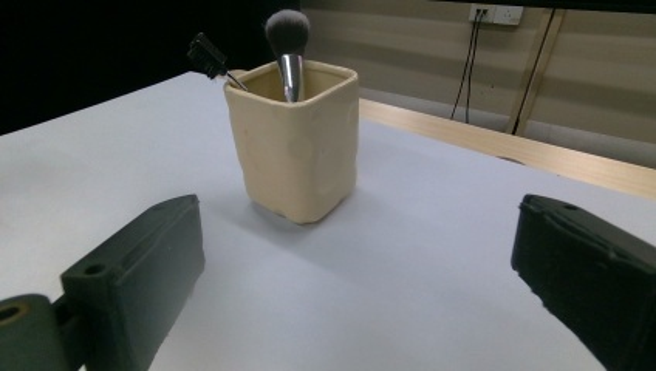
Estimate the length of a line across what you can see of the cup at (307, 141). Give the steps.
Actual span: about 9.7 cm
Endpoints: (234, 141), (358, 141)
Apparent span = 358 - 234 = 124 px
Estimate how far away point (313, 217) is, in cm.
27.0
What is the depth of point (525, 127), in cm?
135.4
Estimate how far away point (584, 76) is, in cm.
116.2
